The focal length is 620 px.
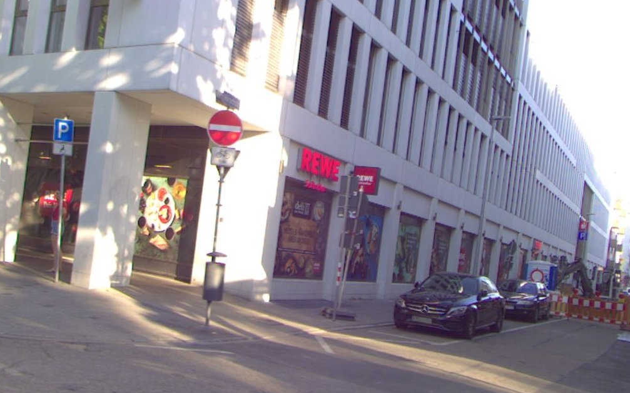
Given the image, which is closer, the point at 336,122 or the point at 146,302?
the point at 146,302

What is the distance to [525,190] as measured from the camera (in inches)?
1520

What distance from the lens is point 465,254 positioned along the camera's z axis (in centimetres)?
2981

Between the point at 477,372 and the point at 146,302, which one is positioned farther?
the point at 146,302

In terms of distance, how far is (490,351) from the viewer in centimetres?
1227

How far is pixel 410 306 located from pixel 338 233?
13.7 feet

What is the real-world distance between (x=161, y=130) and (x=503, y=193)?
75.4 ft

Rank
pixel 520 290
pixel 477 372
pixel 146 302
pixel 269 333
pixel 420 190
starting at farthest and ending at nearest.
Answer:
pixel 520 290 > pixel 420 190 > pixel 146 302 > pixel 269 333 > pixel 477 372

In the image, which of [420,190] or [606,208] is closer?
[420,190]

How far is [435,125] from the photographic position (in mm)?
23978

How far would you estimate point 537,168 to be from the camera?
4093cm

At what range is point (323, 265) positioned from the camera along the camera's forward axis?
57.9ft

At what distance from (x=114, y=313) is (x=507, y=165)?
28.2 m

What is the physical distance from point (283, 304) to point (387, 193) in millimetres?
6953

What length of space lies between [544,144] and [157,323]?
3762 cm

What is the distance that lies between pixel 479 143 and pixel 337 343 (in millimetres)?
20311

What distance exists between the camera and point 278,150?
14638 mm

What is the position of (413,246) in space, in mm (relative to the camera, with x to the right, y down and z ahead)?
(3749, 1858, 23766)

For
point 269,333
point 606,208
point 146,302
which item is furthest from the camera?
point 606,208

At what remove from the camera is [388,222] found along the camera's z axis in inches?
828

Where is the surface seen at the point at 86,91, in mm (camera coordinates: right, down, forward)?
(-4650, -2053, 12522)

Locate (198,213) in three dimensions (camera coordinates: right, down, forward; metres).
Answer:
(-2.94, 0.43, 15.46)

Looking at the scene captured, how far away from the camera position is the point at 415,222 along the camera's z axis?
24.3m
